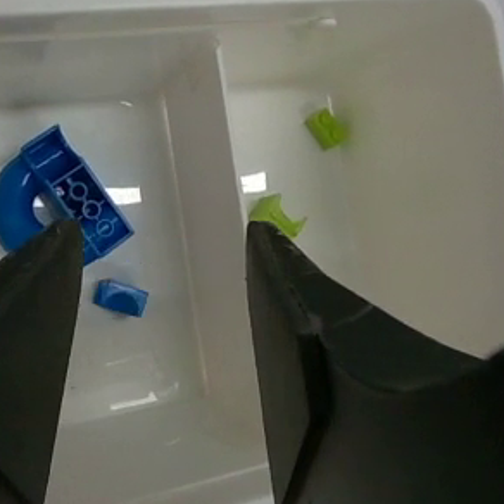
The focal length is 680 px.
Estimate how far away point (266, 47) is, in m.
0.234
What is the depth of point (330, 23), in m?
0.215
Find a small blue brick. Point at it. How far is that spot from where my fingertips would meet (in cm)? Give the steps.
Where the fingertips would meet: at (172, 235), depth ~ 14.9 cm
Small blue brick: at (116, 297), depth ~ 25.2 cm
Forward = object depth - fingertip depth = 25.2 - 14.9 = 10.3 cm
Right of the fingertips ~ -2.5 cm
Down from the fingertips ~ 3.5 cm
Total distance = sqrt(forward**2 + right**2 + down**2) = sqrt(10.3**2 + (-2.5)**2 + 3.5**2) = 11.2 cm
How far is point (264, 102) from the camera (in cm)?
28.9
